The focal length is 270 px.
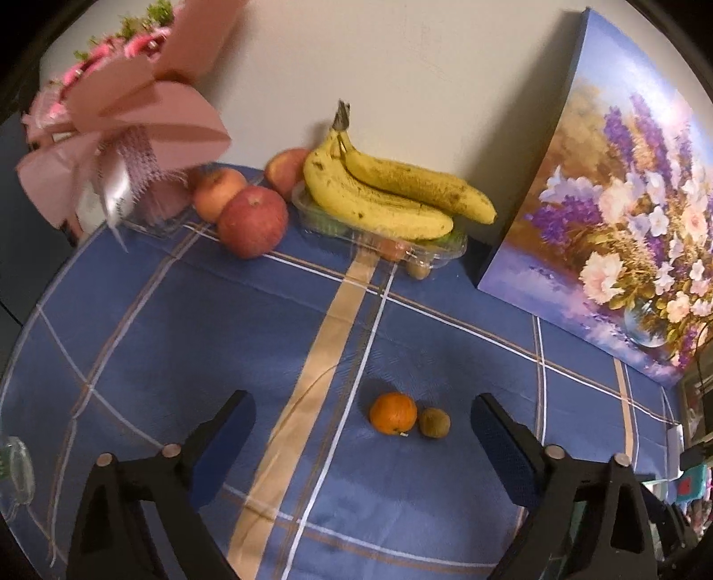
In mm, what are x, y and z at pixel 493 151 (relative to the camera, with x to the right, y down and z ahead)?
(162, -198, 263)

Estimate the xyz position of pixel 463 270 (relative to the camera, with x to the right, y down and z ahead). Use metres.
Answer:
(0.128, -0.054, 0.321)

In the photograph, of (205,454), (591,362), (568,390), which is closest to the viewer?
(205,454)

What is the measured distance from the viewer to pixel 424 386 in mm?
228

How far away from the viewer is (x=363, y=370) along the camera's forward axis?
22.7 cm

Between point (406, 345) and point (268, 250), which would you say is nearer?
point (406, 345)

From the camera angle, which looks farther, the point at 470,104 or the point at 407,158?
the point at 407,158

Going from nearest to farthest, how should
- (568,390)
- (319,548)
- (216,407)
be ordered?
(319,548) < (216,407) < (568,390)

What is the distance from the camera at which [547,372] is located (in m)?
0.257

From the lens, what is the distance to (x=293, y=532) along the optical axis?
14.7cm

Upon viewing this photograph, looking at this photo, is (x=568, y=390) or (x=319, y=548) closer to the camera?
(x=319, y=548)

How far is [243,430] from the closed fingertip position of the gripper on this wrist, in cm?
6.0

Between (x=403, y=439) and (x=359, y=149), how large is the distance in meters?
0.330

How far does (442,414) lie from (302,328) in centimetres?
14.0

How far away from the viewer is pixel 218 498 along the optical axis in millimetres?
148

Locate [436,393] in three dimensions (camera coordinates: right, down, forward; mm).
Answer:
(66, 70, 226)

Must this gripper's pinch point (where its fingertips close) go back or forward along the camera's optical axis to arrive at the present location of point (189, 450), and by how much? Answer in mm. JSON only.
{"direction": "back", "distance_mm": 67}

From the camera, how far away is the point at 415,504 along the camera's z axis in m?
0.173

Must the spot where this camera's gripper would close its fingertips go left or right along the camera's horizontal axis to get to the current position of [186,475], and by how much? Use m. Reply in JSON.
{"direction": "left", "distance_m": 0.049}

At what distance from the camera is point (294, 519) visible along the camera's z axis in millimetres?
153

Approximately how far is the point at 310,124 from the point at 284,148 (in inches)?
2.21

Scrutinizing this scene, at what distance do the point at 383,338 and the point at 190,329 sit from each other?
18.0 cm

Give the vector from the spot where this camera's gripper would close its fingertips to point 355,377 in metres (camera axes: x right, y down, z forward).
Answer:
(-0.004, 0.018, 0.092)

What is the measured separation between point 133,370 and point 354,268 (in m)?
0.248

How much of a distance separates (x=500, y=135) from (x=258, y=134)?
12.87 inches

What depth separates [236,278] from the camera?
0.842ft

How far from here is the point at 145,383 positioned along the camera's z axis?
0.180 meters
